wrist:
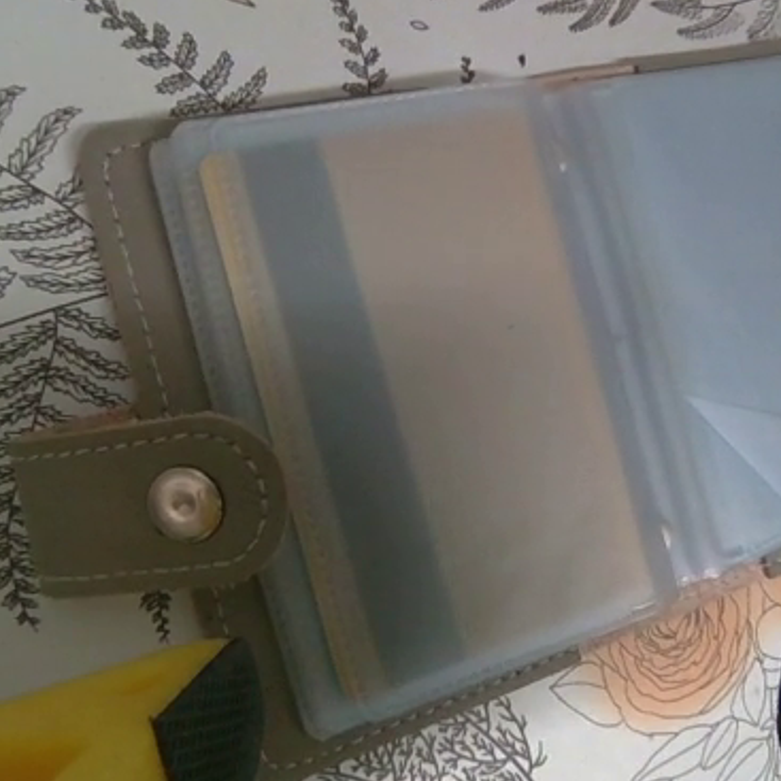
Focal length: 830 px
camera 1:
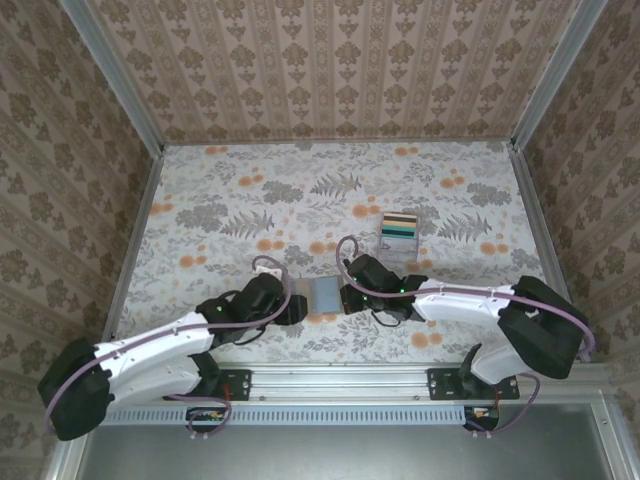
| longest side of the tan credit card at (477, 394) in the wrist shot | 3.4 inches |
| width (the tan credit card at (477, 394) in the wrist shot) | 2.2 inches |
